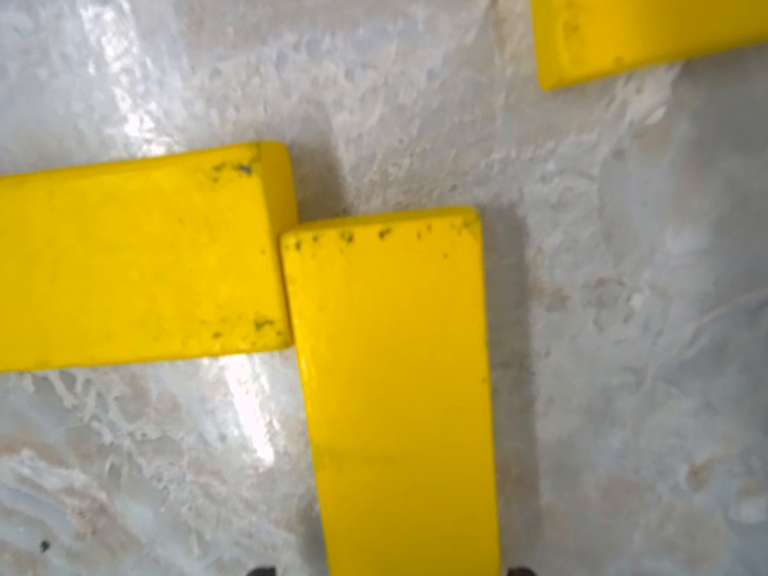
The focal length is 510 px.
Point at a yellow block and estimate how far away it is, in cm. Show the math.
Location: (115, 262)
Edge pixels: (10, 177), (35, 368)
Size in pixels = √((35 − 10)² + (368 − 177)²) = 193 px
Real size ≈ 2.8 cm
Distance from the camera = focal length × real size ÷ size in pixels = 510 × 2.8 ÷ 193 = 7.4 cm
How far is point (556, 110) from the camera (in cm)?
8.2
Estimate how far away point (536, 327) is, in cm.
9.0
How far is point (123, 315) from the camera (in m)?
0.080
